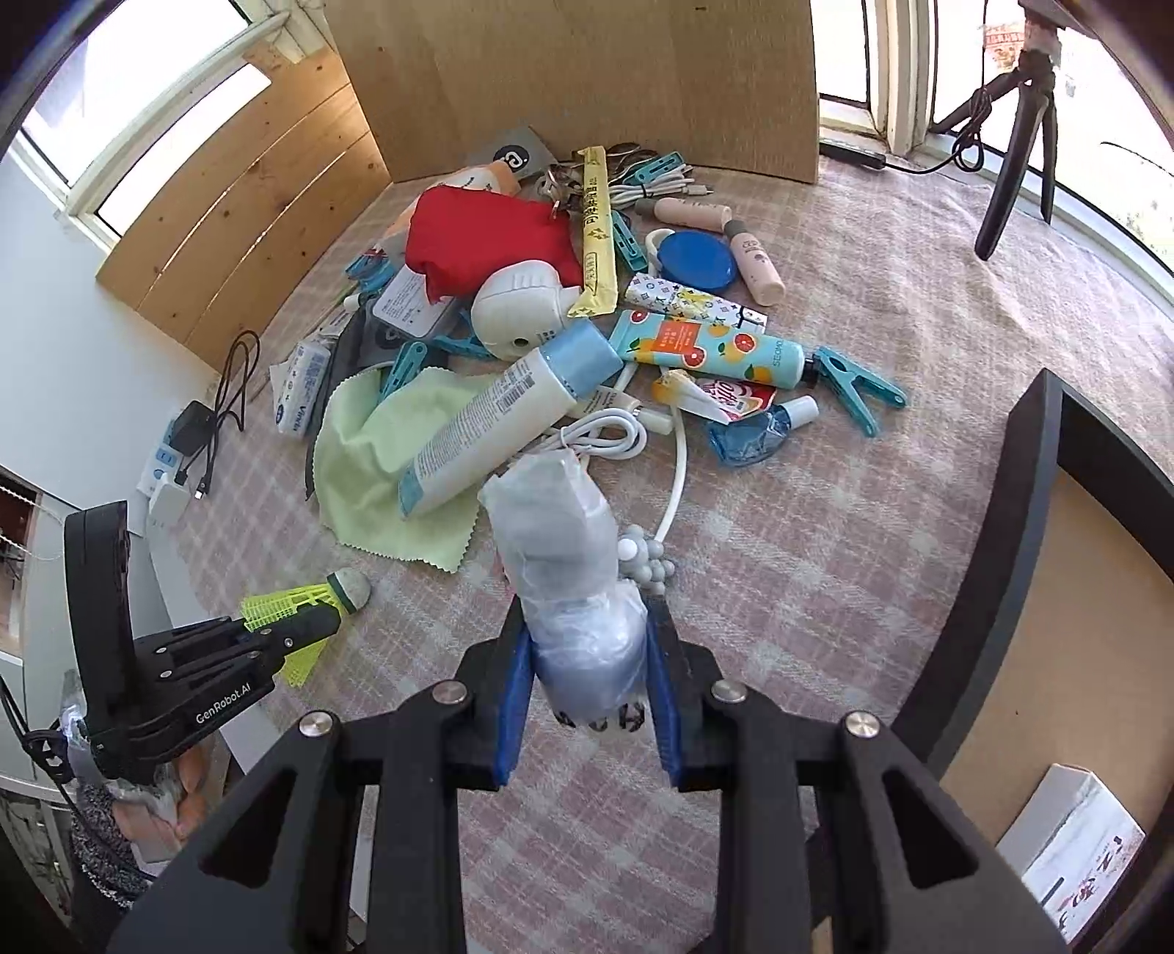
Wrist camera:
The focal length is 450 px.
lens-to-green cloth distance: 25.1 cm
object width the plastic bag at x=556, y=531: 2.4 cm
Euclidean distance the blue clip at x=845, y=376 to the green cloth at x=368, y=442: 26.9 cm
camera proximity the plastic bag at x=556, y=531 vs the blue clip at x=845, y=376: the plastic bag
